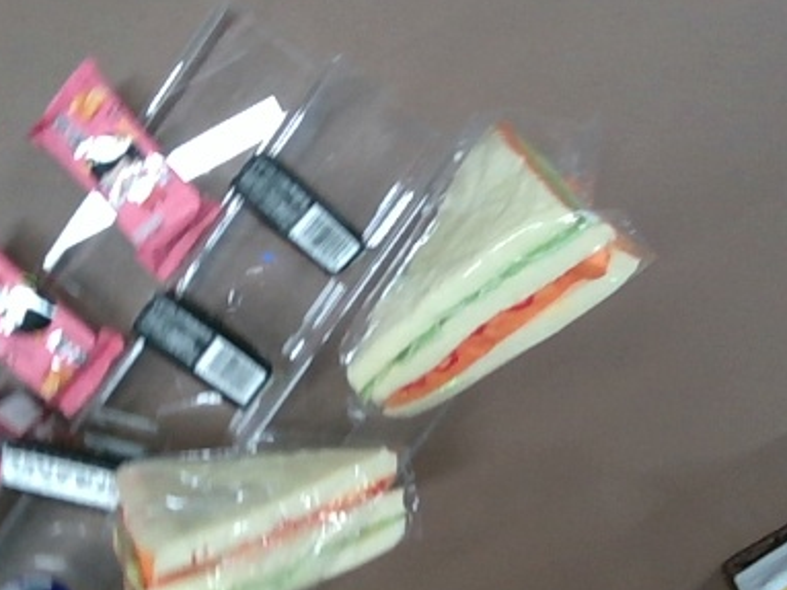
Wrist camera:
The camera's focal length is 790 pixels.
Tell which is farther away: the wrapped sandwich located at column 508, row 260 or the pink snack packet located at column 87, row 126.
the pink snack packet

